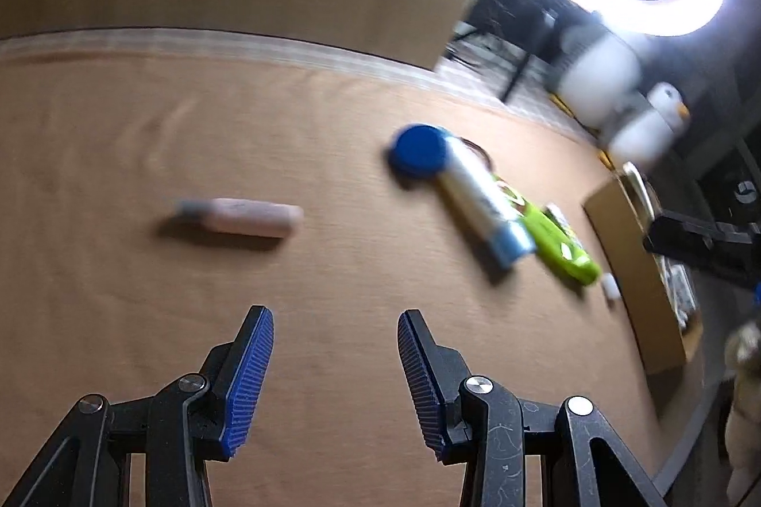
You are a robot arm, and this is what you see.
Operator: When the small pink bottle at (242, 220) is spotted after the blue cap at (420, 151) during a straight side-to-side glance across the photo, toward which side, right or left, is the glance moving?
Robot: left
Operator: If the small pink bottle at (242, 220) rolls and bumps the blue cap at (420, 151), does the blue cap at (420, 151) get pushed left or right as the camera sees it?
Robot: right
